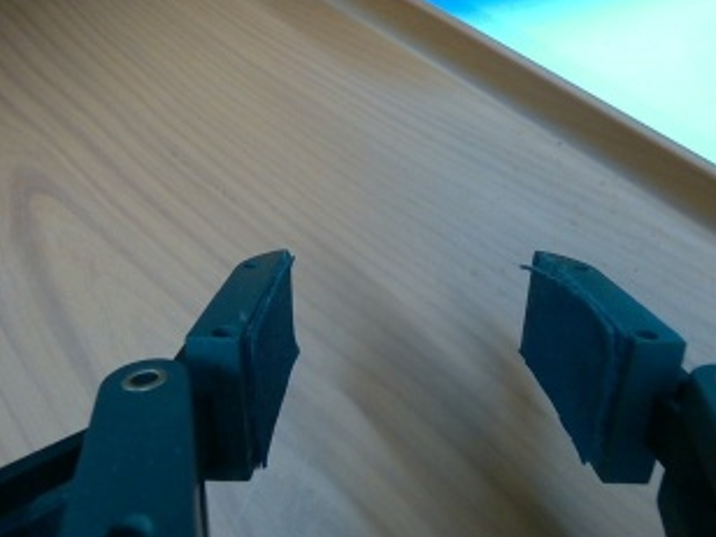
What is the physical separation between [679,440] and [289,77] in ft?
0.48

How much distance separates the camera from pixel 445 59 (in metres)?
0.15

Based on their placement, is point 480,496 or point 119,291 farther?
point 119,291

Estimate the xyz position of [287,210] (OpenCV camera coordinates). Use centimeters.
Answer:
(-2.1, -1.7, 14.9)

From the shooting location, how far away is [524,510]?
0.367ft

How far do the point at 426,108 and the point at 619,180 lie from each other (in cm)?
5.8

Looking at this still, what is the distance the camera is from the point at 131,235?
15.6cm

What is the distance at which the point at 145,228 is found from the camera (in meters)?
0.16

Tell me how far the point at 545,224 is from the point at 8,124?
186mm

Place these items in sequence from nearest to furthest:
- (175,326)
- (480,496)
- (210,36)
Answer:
(480,496) < (175,326) < (210,36)

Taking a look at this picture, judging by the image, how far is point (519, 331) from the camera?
0.12m

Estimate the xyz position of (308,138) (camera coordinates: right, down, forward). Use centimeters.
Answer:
(-1.5, -4.0, 15.6)

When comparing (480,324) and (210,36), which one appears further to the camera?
(210,36)

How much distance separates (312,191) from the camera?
0.490 ft

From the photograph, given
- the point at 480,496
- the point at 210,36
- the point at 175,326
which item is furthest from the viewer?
the point at 210,36

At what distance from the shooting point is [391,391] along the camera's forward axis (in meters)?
0.13

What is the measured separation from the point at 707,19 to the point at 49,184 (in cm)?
21.1

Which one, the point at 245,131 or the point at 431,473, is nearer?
the point at 431,473

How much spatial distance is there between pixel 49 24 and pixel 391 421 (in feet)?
0.65

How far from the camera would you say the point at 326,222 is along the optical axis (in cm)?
14.5

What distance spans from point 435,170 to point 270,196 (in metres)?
0.05

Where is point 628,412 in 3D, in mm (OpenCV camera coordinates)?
(39, 21, 72)

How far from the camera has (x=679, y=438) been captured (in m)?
0.07
